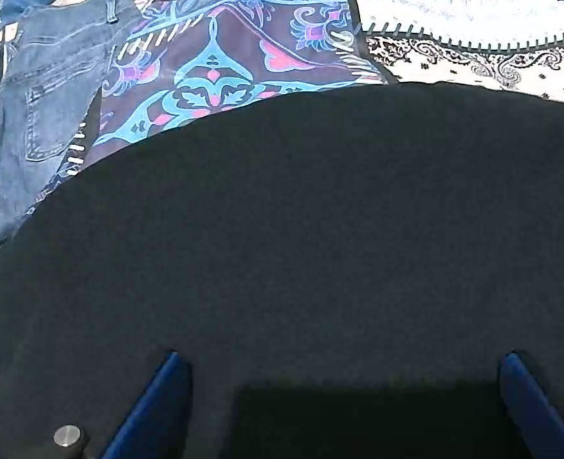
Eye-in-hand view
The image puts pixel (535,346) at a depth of 10.3 cm.
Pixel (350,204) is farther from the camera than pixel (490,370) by 3.6 cm.
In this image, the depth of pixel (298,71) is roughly 23.7 cm.
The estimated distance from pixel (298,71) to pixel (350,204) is 13.5 cm.
